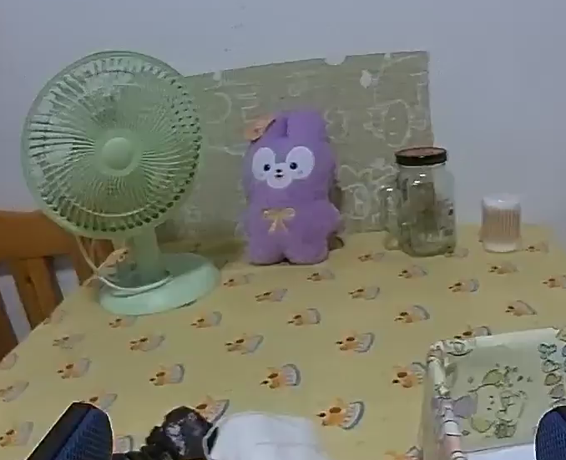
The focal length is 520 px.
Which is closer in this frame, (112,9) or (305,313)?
(305,313)

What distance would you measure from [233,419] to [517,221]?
500mm

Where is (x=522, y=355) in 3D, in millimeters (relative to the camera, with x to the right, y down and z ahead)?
(147, 76, 286)

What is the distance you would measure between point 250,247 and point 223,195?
0.435ft

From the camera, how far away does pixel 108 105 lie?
530 mm

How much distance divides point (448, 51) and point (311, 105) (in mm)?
223

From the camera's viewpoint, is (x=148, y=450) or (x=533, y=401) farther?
(x=148, y=450)

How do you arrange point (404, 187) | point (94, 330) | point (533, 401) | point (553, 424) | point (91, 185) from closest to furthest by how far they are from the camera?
1. point (553, 424)
2. point (533, 401)
3. point (91, 185)
4. point (94, 330)
5. point (404, 187)

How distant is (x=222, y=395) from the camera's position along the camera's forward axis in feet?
1.446

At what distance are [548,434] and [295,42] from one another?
721 mm

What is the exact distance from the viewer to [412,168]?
657 millimetres

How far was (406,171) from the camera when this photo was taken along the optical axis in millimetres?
662

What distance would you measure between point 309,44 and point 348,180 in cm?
21.8

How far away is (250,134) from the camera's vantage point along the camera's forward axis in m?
0.758

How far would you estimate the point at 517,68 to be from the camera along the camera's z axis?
0.693m

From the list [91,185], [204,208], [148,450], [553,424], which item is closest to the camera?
[553,424]

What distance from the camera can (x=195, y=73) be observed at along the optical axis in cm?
77.2

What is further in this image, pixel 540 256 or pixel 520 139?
pixel 520 139

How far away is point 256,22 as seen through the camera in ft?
2.414

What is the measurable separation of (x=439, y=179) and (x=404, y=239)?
100 mm

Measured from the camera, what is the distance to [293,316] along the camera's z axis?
1.872 feet

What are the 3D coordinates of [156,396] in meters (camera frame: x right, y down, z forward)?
(-0.119, 0.152, 0.449)

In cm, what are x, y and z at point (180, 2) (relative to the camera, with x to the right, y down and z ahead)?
(-16.4, -35.6, 74.0)
